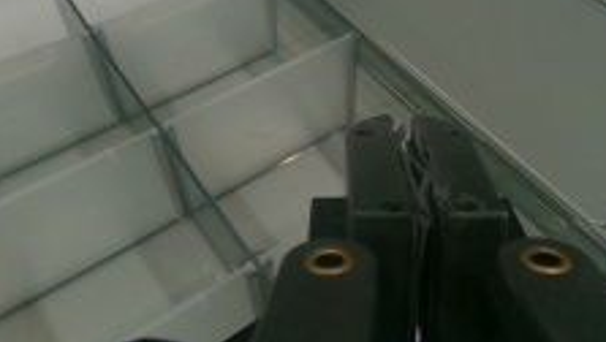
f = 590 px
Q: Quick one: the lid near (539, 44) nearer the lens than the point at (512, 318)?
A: no
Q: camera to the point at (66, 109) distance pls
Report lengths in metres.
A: 0.196 metres
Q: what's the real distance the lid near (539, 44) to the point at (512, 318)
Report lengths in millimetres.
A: 188 millimetres
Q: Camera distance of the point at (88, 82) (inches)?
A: 7.6 inches
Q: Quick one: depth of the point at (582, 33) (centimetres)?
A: 23.0 centimetres
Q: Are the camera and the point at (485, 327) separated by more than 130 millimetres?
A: no
